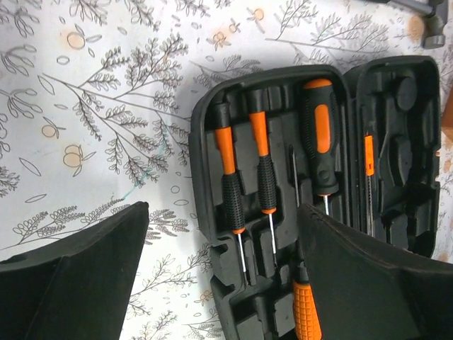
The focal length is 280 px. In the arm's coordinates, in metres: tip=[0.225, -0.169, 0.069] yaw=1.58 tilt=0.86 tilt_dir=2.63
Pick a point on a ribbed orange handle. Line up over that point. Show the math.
Ribbed orange handle: at (306, 315)
Going straight down, the gripper lands at: (180, 187)
Gap right in the image ~ 0.102 m
Gap up in the image ~ -0.122 m
Image right, in the arm's axes = (cos(yaw), sin(yaw)) = (cos(1.58), sin(1.58)) = (-0.009, 1.000)
Image up, in the arm's axes = (-sin(yaw), cos(yaw)) = (-1.000, -0.009)
Move = gap right * image right + gap up * image up = 0.102 * (-0.009, 1.000) + (-0.122) * (-1.000, -0.009) = (0.121, 0.103) m
Target = tip + move = (0.225, -0.169) + (0.121, 0.103) = (0.346, -0.066) m
Distance to move = sqrt(0.121**2 + 0.103**2) = 0.159 m
Lined up to begin with (within 0.02 m)? 0.159 >= 0.02, so no
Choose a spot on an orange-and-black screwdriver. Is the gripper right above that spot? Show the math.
Orange-and-black screwdriver: at (320, 118)
Going straight down, the gripper lands at: (180, 187)
Gap right in the image ~ 0.103 m
Gap up in the image ~ 0.051 m
Image right, in the arm's axes = (cos(yaw), sin(yaw)) = (cos(1.58), sin(1.58)) = (-0.009, 1.000)
Image up, in the arm's axes = (-sin(yaw), cos(yaw)) = (-1.000, -0.009)
Move = gap right * image right + gap up * image up = 0.103 * (-0.009, 1.000) + 0.051 * (-1.000, -0.009) = (-0.052, 0.103) m
Target = tip + move = (0.225, -0.169) + (-0.052, 0.103) = (0.173, -0.066) m
Distance to move = sqrt((-0.052)**2 + 0.103**2) = 0.115 m
Lined up (within 0.02 m)? 0.115 >= 0.02, so no
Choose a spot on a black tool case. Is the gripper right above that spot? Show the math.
Black tool case: at (375, 93)
Going straight down, the gripper lands at: (180, 187)
Gap right in the image ~ 0.212 m
Gap up in the image ~ 0.080 m
Image right, in the arm's axes = (cos(yaw), sin(yaw)) = (cos(1.58), sin(1.58)) = (-0.009, 1.000)
Image up, in the arm's axes = (-sin(yaw), cos(yaw)) = (-1.000, -0.009)
Move = gap right * image right + gap up * image up = 0.212 * (-0.009, 1.000) + 0.080 * (-1.000, -0.009) = (-0.082, 0.211) m
Target = tip + move = (0.225, -0.169) + (-0.082, 0.211) = (0.143, 0.042) m
Distance to move = sqrt((-0.082)**2 + 0.211**2) = 0.226 m
Lined up (within 0.02 m)? 0.226 >= 0.02, so no
